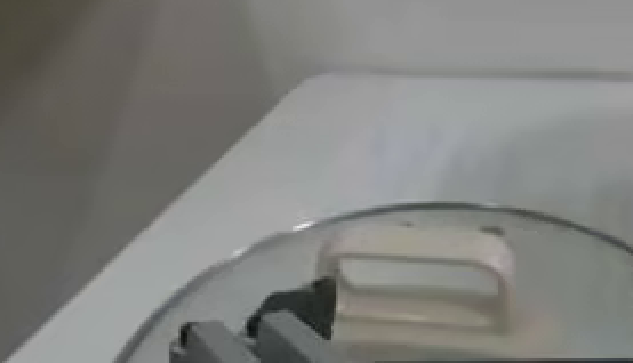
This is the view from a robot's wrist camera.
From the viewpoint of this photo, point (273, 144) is 0.594 m away.
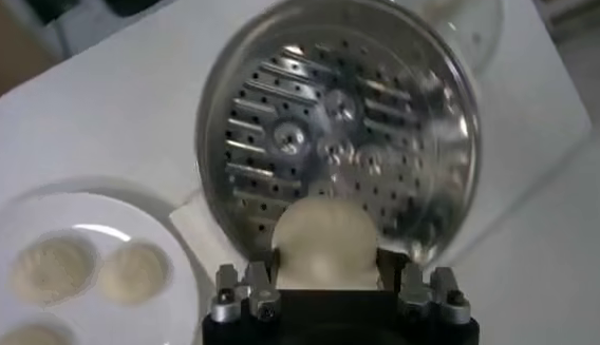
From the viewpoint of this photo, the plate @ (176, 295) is 0.476 m away.
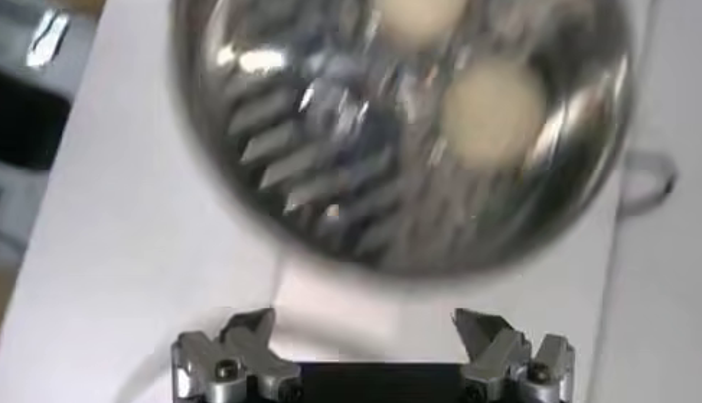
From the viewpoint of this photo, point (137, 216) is 0.460 m away.
